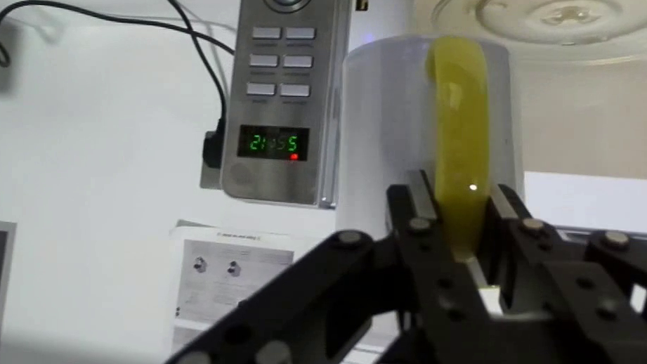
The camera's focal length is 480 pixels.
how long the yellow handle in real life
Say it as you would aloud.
seven centimetres
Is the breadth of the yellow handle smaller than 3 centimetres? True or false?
true
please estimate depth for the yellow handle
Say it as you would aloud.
fifteen centimetres
